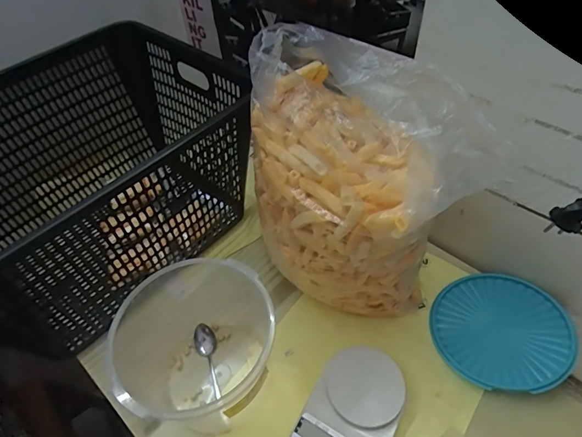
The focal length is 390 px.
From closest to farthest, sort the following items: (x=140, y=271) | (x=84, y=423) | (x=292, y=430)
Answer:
1. (x=292, y=430)
2. (x=140, y=271)
3. (x=84, y=423)

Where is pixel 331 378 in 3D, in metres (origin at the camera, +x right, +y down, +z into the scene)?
(0.063, 0.247, 0.601)

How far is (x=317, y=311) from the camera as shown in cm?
71.1

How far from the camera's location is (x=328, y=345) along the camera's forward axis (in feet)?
2.197

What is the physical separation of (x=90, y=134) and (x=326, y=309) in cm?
64.8

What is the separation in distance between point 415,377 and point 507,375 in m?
0.134

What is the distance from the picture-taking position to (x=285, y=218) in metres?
0.497

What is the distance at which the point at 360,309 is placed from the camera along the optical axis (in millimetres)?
664

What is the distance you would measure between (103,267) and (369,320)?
0.449m

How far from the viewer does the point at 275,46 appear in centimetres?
46.2

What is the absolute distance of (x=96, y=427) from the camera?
3.948 feet

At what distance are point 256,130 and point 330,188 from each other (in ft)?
0.422

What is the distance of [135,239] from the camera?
60.5cm

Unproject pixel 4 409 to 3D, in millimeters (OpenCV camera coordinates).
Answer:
(-632, 421, 859)

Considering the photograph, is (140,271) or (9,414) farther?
(9,414)

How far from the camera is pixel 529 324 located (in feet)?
2.074

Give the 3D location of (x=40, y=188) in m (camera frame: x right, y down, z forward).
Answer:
(-0.539, -0.066, 0.839)

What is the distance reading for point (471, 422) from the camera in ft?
1.882

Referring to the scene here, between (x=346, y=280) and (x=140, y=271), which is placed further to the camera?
(x=140, y=271)

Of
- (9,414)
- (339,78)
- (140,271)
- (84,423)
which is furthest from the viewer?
(84,423)

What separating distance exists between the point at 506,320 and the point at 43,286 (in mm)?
706

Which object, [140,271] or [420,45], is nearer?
[420,45]

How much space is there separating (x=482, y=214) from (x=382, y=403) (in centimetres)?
36.4
